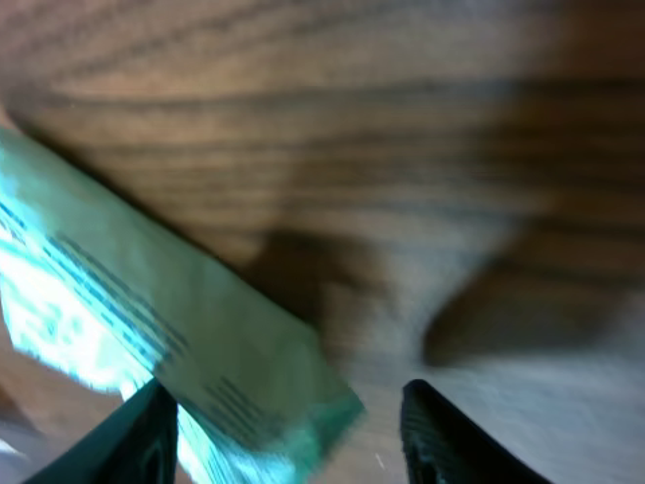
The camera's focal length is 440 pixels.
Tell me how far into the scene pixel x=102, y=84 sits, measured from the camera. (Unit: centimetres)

9.5 centimetres from the camera.

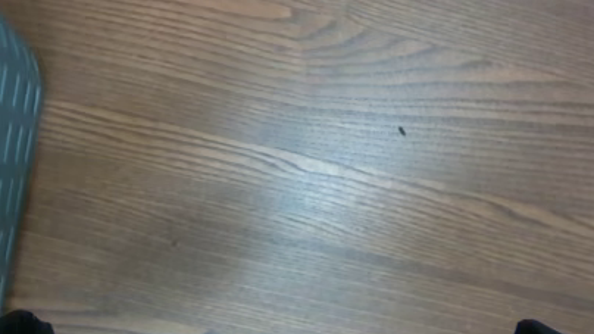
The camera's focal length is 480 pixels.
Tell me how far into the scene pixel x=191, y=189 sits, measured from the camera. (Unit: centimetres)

39.7 centimetres from the camera.

